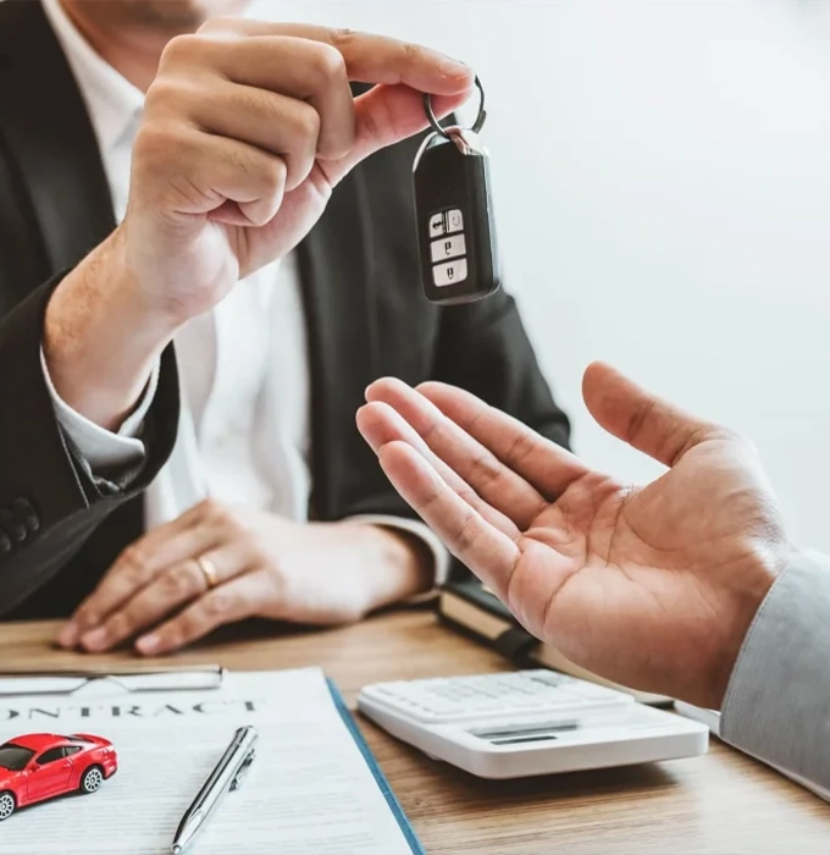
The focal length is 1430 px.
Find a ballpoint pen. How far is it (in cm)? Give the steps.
Location: (216, 787)
Edges: (172, 853), (254, 728)
Apparent span = sqrt((254 - 172)^2 + (853 - 728)^2) = 149 px
True span: about 5.6 cm
Depth = focal length * true span / apparent span = 1430 * 5.6 / 149 = 53.7 cm
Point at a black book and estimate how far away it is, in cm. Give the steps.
Location: (512, 633)
Edges: (441, 594), (668, 704)
Apparent span = sqrt((668 - 441)^2 + (704 - 594)^2) = 252 px
True span: about 13.8 cm
Depth = focal length * true span / apparent span = 1430 * 13.8 / 252 = 78.3 cm
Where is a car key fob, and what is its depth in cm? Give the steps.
Location: (455, 216)
Edges: (426, 97), (460, 302)
Apparent span = sqrt((460 - 426)^2 + (302 - 97)^2) = 208 px
True span: about 9.2 cm
Depth = focal length * true span / apparent span = 1430 * 9.2 / 208 = 63.2 cm
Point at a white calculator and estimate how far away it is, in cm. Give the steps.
Location: (529, 723)
Edges: (358, 706), (707, 738)
Apparent span = sqrt((707 - 358)^2 + (738 - 706)^2) = 350 px
True span: about 14.7 cm
Depth = focal length * true span / apparent span = 1430 * 14.7 / 350 = 60.1 cm
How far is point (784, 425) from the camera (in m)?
1.038
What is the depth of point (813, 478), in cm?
100.8
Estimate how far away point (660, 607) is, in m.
0.563
